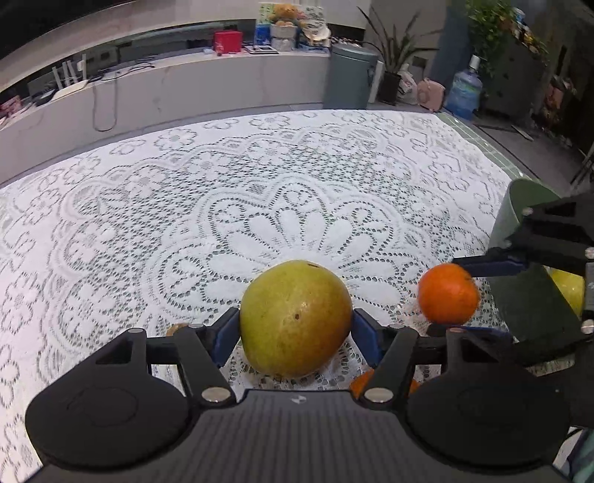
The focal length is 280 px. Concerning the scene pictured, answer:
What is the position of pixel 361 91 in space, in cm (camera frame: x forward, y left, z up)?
(126.5, -33.3, 82.5)

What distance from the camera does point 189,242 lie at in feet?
0.724

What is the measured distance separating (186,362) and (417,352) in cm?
8.2

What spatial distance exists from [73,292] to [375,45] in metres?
2.060

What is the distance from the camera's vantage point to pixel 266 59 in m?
1.173

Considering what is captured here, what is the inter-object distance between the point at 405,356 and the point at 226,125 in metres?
0.378

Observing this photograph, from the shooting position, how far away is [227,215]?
0.246 meters

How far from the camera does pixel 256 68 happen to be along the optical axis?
1.195 meters

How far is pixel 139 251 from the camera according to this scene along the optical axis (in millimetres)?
209

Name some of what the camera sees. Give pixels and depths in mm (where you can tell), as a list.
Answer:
- big yellow-green pear (295,316): 127 mm
- small orange (447,294): 150 mm
- lace tablecloth (186,208)
- yellow fruit (568,286)
- green container (504,226): 179 mm

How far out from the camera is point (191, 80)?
110.0 centimetres

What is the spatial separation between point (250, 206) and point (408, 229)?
0.154 meters

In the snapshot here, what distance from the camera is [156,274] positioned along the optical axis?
0.197 metres

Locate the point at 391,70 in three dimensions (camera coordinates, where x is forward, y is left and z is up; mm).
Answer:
(1540, -641, 1219)

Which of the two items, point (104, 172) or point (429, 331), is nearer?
point (429, 331)

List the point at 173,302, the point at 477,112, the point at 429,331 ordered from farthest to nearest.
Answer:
the point at 477,112 > the point at 173,302 > the point at 429,331

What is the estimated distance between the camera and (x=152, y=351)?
85mm

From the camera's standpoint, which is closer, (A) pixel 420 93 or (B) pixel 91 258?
(B) pixel 91 258
